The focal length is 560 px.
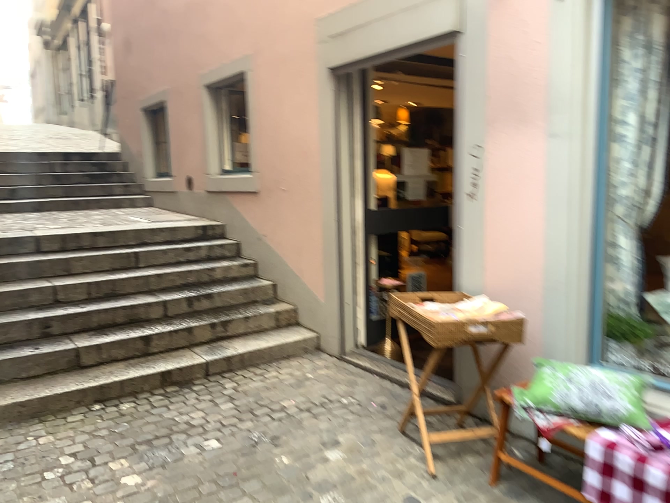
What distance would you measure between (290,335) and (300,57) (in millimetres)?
2191

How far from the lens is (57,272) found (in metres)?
4.65

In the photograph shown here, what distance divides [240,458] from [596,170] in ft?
7.44

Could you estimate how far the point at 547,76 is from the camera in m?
2.71

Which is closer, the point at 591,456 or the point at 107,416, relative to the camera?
the point at 591,456

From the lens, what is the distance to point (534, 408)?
2332 mm

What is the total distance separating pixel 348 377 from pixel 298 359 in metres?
0.53

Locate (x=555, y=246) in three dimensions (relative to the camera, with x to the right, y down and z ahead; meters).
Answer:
(1.09, -0.03, 2.71)

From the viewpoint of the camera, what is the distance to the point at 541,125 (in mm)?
2773

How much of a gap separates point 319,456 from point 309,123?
8.62 ft

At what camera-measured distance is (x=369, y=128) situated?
13.6 feet

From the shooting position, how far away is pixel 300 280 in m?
4.72

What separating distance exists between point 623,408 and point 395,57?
2.44 meters

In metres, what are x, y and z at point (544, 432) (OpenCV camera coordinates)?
(0.88, 0.73, 2.28)

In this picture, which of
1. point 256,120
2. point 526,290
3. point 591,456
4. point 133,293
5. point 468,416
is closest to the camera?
point 591,456

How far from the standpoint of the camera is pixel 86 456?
283 centimetres

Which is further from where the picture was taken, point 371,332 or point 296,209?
point 296,209

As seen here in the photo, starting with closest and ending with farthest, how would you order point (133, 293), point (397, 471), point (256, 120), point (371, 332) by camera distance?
point (397, 471)
point (371, 332)
point (133, 293)
point (256, 120)

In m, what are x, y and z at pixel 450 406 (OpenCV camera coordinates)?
(0.73, 0.93, 3.36)

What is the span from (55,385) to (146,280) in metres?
1.36

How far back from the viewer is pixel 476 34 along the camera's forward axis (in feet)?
9.94

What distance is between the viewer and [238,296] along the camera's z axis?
15.7 feet

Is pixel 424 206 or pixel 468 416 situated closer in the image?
pixel 468 416
